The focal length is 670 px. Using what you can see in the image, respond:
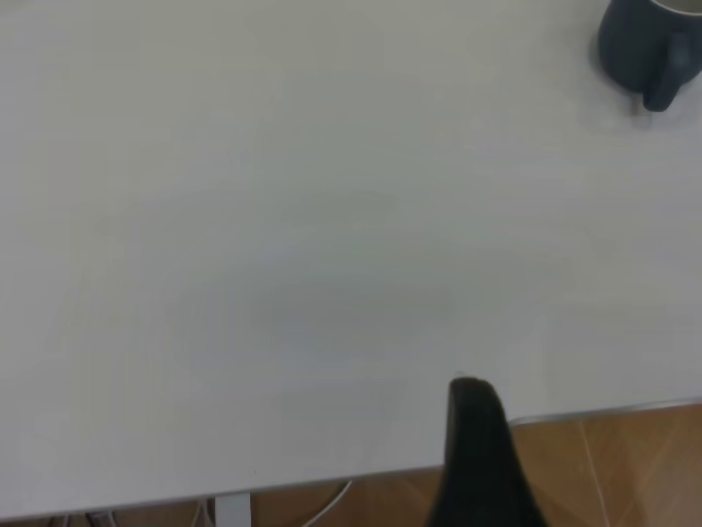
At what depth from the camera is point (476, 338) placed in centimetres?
48.9

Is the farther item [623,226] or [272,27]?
[272,27]

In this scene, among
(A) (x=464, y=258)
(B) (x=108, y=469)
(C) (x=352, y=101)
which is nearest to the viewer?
(B) (x=108, y=469)

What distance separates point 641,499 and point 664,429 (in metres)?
0.151

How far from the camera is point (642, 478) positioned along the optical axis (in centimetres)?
135.2

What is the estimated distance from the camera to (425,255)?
0.517 m

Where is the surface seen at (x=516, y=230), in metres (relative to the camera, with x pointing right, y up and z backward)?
(0.123, 0.032, -0.524)

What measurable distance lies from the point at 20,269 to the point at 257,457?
23.5 cm

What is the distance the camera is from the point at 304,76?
23.17 inches

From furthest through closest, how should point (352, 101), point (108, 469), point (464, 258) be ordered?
point (352, 101) → point (464, 258) → point (108, 469)

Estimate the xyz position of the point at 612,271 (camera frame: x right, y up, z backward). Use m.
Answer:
(0.191, 0.000, -0.509)

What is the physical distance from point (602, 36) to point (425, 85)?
148 millimetres

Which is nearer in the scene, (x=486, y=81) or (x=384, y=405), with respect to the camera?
(x=384, y=405)

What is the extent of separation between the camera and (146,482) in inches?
17.80

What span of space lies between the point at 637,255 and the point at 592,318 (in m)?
0.066

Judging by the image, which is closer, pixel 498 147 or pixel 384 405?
pixel 384 405

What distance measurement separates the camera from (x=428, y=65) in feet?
1.940

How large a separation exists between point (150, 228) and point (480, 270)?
0.848 feet

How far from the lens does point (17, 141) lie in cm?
56.4

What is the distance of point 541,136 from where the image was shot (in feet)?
1.835

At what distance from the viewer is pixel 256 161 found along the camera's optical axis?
55.3 cm

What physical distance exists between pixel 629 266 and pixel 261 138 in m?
0.309

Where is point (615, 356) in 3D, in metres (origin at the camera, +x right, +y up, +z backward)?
(0.183, -0.060, -0.482)
